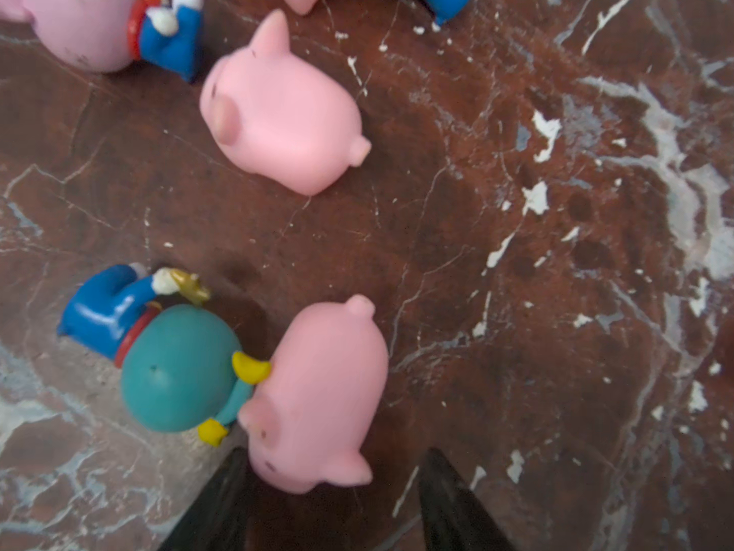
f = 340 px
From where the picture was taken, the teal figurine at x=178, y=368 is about 0.08 meters away.
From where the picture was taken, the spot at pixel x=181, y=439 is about 0.10 meters away.
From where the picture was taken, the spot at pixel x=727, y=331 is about 0.13 meters away.
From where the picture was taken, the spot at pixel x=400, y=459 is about 0.11 meters away.
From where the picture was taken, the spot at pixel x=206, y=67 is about 0.11 meters away.
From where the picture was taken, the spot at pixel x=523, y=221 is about 0.12 meters away.
